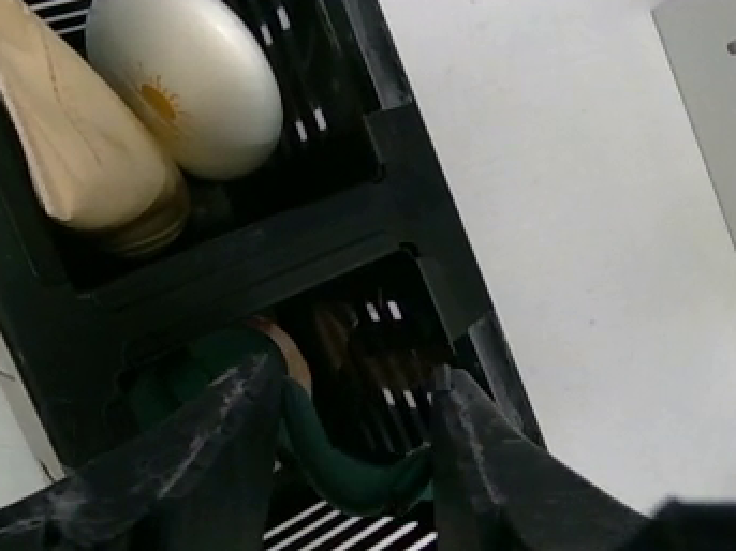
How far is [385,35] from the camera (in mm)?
203

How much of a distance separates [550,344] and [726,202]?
0.434ft

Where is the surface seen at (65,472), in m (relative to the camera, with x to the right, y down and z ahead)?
(-0.059, 0.039, 0.166)

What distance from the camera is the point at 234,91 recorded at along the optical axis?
0.201m

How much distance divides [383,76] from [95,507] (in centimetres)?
14.1

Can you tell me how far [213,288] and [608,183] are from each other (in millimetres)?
269

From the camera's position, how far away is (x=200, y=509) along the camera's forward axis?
0.314 feet

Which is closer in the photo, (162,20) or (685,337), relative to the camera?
(162,20)

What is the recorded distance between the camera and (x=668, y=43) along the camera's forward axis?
1.372 feet

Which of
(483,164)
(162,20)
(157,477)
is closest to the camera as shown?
(157,477)

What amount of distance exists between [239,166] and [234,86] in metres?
0.034

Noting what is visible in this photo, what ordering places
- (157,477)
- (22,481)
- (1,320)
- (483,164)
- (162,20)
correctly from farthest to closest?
(483,164) → (22,481) → (162,20) → (1,320) → (157,477)

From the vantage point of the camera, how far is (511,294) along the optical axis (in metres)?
0.370

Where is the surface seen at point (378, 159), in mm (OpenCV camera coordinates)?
(3, -27, 199)

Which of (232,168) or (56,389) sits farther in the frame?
(232,168)

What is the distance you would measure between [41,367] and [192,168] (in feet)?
0.306

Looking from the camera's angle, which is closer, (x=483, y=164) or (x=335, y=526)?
(x=335, y=526)

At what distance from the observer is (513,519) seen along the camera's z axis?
78 millimetres

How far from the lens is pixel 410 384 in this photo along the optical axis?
0.754 feet

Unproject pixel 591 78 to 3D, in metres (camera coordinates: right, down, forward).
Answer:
(0.106, -0.094, 0.399)

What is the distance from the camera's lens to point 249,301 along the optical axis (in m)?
0.182

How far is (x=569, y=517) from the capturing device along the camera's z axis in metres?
0.079
